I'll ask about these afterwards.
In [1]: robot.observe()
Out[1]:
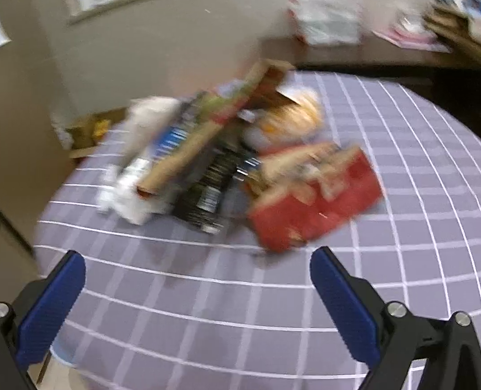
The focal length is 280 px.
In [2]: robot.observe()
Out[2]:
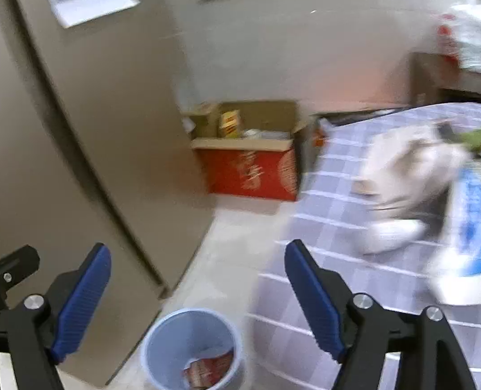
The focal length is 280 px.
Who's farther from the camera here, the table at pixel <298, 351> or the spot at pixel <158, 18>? It would be the spot at pixel <158, 18>.
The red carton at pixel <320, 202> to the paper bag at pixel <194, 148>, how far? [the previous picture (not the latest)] 107mm
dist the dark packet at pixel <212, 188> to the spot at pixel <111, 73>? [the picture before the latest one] It's about 1191mm.
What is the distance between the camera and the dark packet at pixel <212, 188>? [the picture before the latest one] Around 250mm.
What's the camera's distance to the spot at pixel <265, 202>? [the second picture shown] The spot at pixel <265, 202> sits about 1298mm away.
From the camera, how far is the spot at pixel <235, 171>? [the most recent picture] Around 1247mm.
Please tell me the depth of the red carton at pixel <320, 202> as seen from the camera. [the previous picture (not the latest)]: 216mm, roughly.
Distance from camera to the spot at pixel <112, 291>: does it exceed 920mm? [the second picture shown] Nope
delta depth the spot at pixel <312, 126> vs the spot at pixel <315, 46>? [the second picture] The spot at pixel <312, 126> sits 191mm further back.
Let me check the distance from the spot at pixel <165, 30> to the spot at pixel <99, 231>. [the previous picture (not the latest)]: I get 1064mm.
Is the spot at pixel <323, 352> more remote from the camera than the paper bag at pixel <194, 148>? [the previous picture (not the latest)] Nope
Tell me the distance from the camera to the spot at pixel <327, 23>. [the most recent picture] I'd estimate 877mm.
